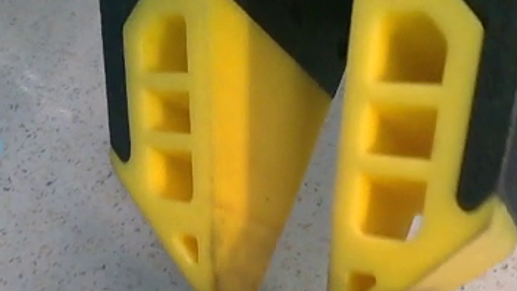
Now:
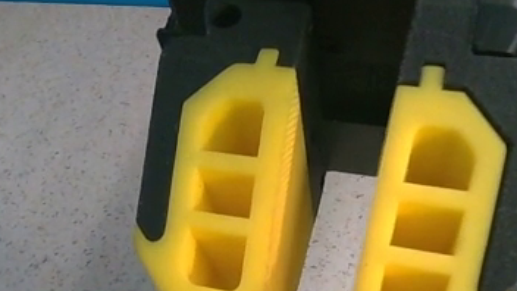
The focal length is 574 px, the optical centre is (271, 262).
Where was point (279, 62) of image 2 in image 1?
moved
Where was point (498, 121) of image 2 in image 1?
moved
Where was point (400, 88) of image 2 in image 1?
moved
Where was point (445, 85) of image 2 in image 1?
moved
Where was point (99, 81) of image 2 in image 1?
out of view
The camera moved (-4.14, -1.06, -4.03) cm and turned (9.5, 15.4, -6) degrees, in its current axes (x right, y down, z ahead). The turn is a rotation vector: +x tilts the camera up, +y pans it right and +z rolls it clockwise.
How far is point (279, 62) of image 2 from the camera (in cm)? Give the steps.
In image 1: it moved, so can't triangulate
Depth by eye ~ 10.5 cm
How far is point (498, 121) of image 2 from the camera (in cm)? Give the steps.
In image 1: it moved, so can't triangulate
Depth by eye ~ 9.3 cm
